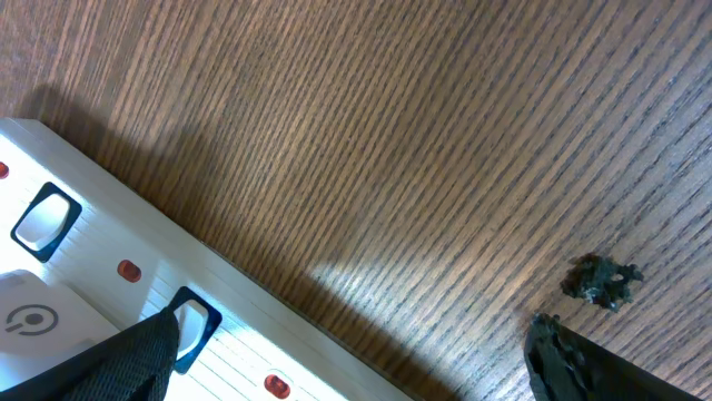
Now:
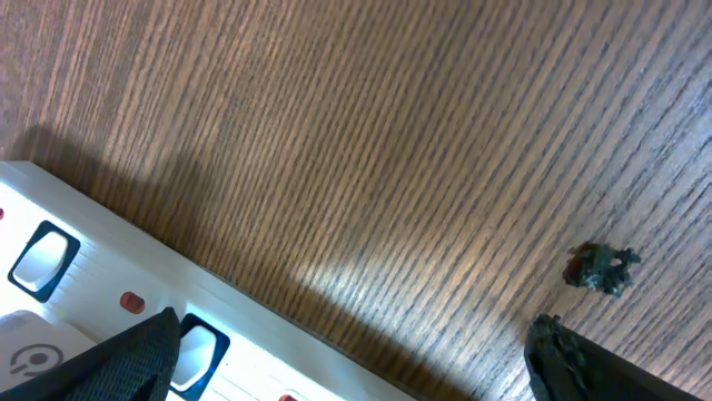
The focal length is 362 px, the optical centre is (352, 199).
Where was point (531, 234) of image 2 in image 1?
[532, 240]
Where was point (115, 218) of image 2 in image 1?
[117, 185]
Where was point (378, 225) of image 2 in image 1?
[378, 216]
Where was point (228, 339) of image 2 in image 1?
[220, 315]
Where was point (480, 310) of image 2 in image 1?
[472, 310]
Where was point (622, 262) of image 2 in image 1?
[624, 278]
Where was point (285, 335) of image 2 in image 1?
[276, 316]
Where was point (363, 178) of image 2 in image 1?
[367, 168]
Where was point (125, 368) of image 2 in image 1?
on the gripper
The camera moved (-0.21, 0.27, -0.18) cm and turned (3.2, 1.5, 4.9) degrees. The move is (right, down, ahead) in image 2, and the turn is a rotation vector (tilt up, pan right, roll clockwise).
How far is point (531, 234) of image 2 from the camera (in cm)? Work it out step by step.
Match in image 1: (532, 240)
Lens distortion: small
Without the rotation = (532, 240) rotated by (-3.2, -1.5, -4.9) degrees = (525, 245)
Parallax in y = 245 − 234 = 11 px
Pixels from centre = 245 − 199 = 46 px
Depth = (focal length × move down − pixels from centre × move ahead) / parallax = (362 × 0.27 − 46 × (-0.18)) / 11 = (97.74 − (-8.28)) / 11 = 106.02 / 11 = 9.6 cm
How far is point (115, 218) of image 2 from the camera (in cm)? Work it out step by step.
Match in image 1: (117, 185)
Lens distortion: small
Without the rotation = (117, 185) rotated by (-3.2, -1.5, -4.9) degrees = (104, 226)
Parallax in x = 104 − 115 = -11 px
Pixels from centre = 104 − 352 = -248 px
Depth = (focal length × move right − pixels from centre × move ahead) / parallax = (362 × (-0.21) − (-248) × (-0.18)) / (-11) = (-76.02 − 44.64) / (-11) = -120.66 / (-11) = 11.0 cm
